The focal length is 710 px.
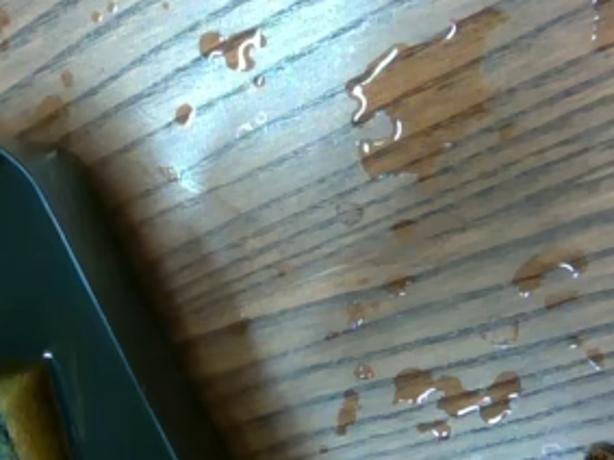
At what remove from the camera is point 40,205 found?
0.189 metres

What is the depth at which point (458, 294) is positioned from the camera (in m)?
0.187

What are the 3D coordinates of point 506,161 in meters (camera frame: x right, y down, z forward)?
(0.049, -0.017, 0.179)

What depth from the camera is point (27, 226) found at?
19.0cm

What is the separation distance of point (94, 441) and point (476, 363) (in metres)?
0.111

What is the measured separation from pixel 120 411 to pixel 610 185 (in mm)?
143

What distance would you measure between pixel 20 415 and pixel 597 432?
0.504ft

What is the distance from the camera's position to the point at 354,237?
0.186 m

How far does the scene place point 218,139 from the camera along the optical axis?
18.4 centimetres

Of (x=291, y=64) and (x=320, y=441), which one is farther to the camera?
(x=320, y=441)

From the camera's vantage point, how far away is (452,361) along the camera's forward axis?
191 millimetres

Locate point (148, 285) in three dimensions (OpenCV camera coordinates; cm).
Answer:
(-4.5, 1.5, 19.4)

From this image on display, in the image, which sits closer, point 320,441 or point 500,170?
point 500,170

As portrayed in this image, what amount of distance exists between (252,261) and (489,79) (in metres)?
0.075

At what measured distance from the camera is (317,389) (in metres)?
0.196

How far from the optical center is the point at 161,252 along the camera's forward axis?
0.629 feet

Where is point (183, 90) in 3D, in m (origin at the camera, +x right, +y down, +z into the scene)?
(-0.033, -0.037, 0.182)

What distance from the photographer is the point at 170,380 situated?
0.192 meters

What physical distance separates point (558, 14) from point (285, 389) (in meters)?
0.118

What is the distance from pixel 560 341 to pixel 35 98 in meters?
0.153
